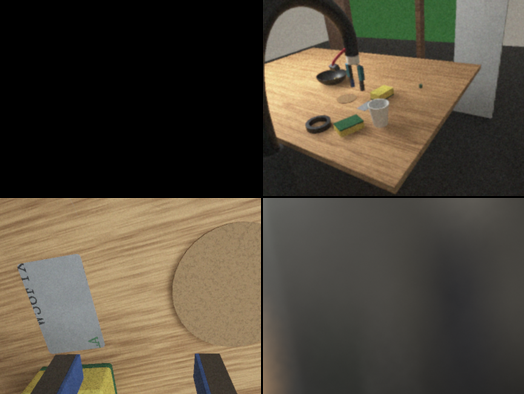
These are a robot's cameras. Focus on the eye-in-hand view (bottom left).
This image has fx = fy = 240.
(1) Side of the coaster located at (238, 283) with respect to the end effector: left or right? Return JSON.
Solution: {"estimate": "right"}
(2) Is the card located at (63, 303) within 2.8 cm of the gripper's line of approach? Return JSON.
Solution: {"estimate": false}
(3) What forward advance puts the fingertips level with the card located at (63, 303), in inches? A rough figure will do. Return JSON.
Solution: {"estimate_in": 3}
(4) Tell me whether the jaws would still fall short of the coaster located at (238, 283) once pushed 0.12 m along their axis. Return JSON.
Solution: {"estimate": false}
